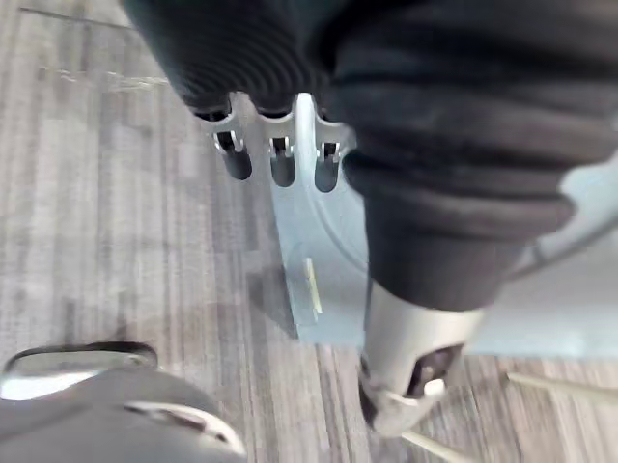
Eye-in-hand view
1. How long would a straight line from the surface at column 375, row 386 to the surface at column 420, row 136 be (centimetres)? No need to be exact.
7 centimetres
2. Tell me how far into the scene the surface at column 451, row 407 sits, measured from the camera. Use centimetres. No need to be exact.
74 centimetres
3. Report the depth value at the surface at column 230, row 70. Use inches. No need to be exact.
3 inches
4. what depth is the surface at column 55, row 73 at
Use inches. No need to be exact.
21 inches
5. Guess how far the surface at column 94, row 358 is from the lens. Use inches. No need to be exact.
19 inches
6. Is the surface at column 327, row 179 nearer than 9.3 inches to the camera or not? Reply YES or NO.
YES
